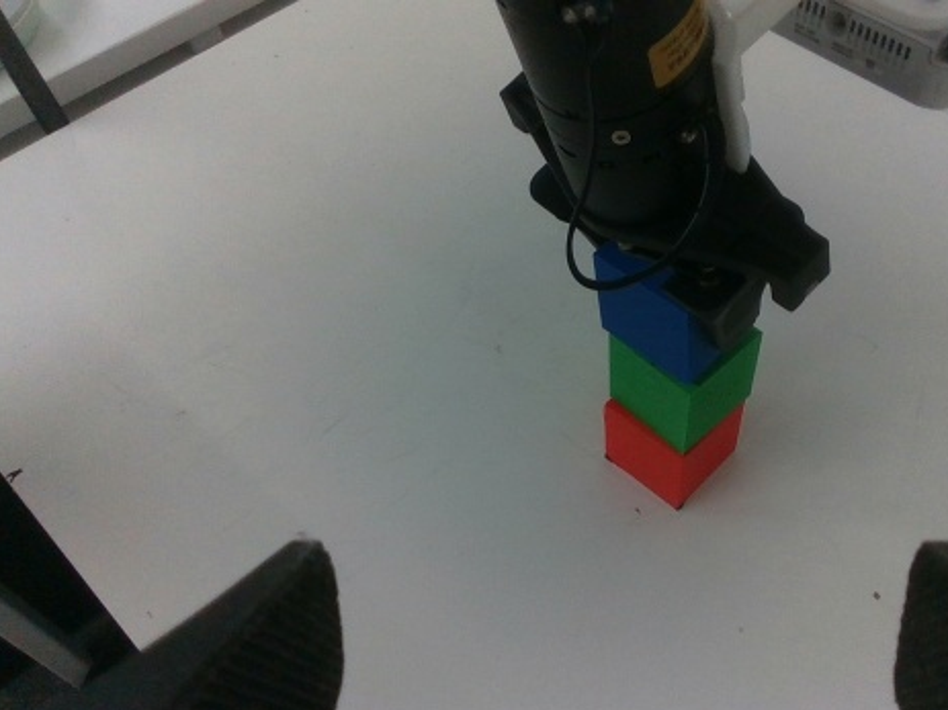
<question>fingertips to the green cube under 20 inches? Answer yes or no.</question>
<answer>Yes.</answer>
